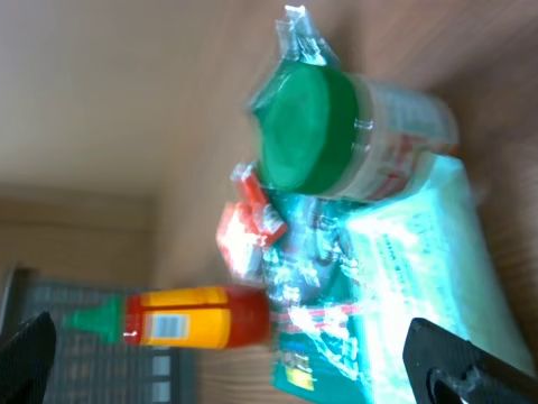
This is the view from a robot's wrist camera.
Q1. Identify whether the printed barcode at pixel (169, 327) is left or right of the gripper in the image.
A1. Left

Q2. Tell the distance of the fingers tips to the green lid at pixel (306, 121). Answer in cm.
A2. 11 centimetres

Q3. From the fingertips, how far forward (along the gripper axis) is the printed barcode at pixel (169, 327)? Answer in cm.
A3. 17 centimetres

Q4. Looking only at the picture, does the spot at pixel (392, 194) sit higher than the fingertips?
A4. Yes

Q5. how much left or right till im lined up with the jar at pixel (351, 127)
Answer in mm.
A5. Right by 54 millimetres

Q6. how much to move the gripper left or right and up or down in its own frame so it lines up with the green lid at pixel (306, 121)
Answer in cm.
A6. Right by 4 centimetres, up by 3 centimetres

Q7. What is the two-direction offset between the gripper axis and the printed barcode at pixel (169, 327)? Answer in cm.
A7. Left by 5 centimetres, down by 16 centimetres

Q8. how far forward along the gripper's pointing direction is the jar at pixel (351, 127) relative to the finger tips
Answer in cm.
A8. 9 centimetres

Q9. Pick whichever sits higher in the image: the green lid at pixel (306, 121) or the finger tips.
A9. The green lid at pixel (306, 121)

